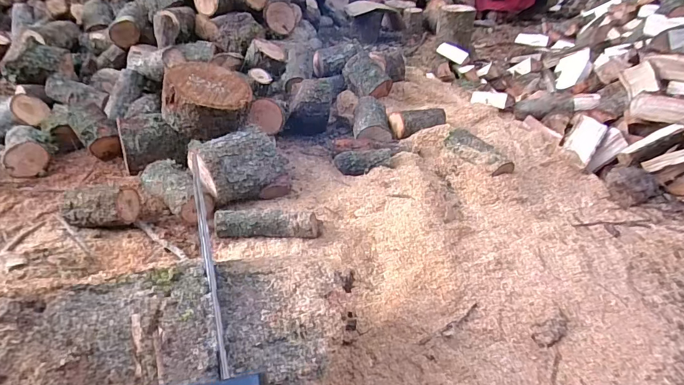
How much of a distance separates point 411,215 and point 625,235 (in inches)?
27.45

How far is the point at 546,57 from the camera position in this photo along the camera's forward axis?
219.0 cm

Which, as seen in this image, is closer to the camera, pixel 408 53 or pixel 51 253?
pixel 51 253

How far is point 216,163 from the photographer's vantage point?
1120 millimetres

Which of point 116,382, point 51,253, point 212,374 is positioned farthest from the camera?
point 51,253

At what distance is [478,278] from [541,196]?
497mm

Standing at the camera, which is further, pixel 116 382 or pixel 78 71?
pixel 78 71

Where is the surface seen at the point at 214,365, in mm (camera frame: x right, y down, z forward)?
(-184, 250, 558)

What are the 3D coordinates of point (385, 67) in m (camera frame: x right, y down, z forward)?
(0.210, -0.603, 1.866)

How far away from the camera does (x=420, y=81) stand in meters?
2.034

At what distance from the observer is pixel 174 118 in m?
1.191

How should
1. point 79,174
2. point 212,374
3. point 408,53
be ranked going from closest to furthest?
point 212,374 < point 79,174 < point 408,53

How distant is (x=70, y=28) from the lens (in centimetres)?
191.4

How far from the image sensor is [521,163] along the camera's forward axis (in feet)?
4.745

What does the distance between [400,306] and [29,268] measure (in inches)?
35.90

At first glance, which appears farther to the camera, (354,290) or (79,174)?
(79,174)

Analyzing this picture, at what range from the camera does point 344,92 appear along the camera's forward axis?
1883 mm

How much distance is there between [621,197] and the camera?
1.354m

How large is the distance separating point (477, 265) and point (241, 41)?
4.927 feet

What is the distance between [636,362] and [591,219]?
514 mm

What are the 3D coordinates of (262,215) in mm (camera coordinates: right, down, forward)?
(-225, 64, 1095)

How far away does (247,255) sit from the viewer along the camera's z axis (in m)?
1.078

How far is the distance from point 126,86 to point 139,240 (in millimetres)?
830
